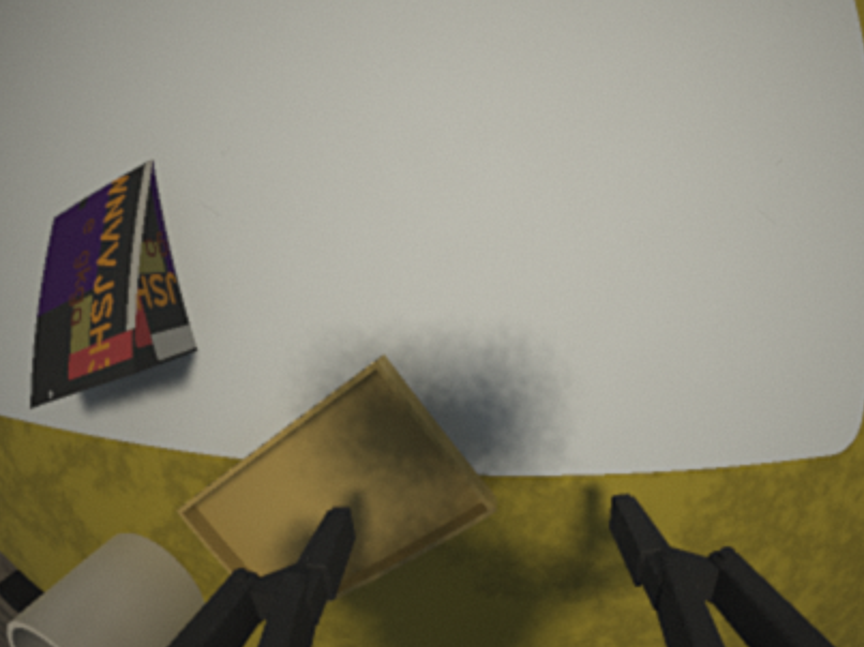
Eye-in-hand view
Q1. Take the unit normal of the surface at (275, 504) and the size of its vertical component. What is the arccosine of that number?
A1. about 0°

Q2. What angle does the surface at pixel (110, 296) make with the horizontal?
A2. about 27°

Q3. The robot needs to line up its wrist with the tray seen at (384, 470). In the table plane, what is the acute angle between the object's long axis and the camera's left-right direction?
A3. about 37°

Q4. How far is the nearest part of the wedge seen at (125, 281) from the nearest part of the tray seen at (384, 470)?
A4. about 4.6 centimetres

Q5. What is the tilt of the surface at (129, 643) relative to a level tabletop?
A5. about 90°

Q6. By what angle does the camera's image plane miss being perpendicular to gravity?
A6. about 10°

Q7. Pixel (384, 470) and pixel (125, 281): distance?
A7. about 12.0 centimetres

